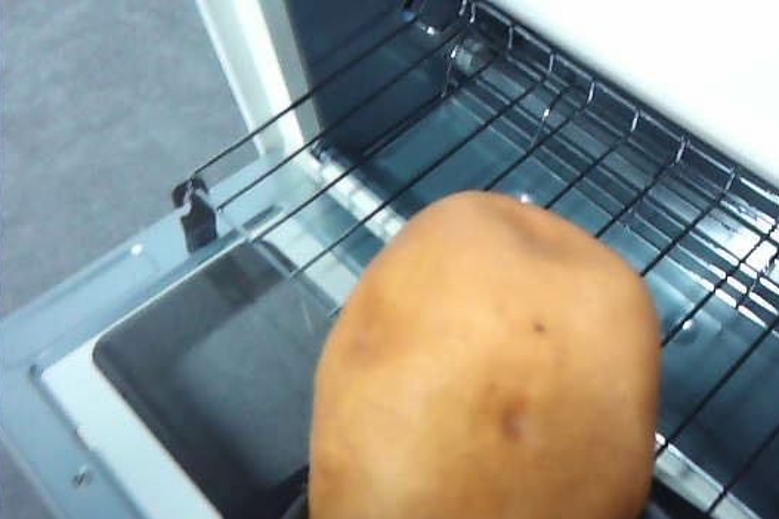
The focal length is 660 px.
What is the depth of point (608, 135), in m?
0.342
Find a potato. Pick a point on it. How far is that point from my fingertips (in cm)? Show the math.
Where the fingertips would meet: at (478, 480), depth ≈ 13.4 cm
Potato: at (482, 445), depth ≈ 8.9 cm
Ahead = object depth - fingertip depth = 8.9 - 13.4 = -4.5 cm
Right of the fingertips ≈ 0.1 cm
Down from the fingertips ≈ -1.3 cm
Distance = √(ahead² + right² + down²) = √((-4.5)² + 0.1² + (-1.3)²) = 4.7 cm
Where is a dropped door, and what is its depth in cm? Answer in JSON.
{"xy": [173, 371], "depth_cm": 31.8}
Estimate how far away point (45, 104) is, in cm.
39.8
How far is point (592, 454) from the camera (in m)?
0.096
